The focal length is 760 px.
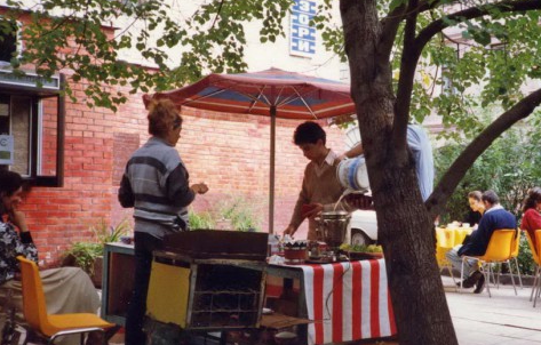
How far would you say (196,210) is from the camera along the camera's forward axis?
49.6 ft

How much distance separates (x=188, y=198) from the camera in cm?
529

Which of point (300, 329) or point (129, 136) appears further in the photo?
point (129, 136)

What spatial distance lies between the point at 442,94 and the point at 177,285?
3944 mm

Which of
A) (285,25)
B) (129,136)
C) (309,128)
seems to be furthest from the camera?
(285,25)

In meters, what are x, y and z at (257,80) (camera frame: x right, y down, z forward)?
(-0.11, -0.83, 6.90)

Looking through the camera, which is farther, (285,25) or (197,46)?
(285,25)

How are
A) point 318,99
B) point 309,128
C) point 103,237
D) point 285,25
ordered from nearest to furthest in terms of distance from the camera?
1. point 309,128
2. point 318,99
3. point 103,237
4. point 285,25

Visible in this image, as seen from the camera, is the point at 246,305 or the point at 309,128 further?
the point at 309,128

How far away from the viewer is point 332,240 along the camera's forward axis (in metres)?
5.69

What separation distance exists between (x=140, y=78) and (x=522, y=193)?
34.0 ft

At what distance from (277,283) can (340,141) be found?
12.2 metres

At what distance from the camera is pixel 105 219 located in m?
12.1

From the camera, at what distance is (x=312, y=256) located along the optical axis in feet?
17.8

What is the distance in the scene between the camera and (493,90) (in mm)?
6791

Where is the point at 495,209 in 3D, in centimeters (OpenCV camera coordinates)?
(320, 53, 1075)

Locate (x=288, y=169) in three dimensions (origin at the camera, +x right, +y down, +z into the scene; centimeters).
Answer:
(41, -6, 1703)

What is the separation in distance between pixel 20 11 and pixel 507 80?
13.1 feet

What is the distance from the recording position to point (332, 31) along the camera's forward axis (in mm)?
8281

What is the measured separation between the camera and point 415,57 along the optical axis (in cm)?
382

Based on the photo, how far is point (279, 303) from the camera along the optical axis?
5878mm

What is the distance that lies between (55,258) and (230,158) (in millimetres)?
5224

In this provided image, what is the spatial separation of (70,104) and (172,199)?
6947 millimetres
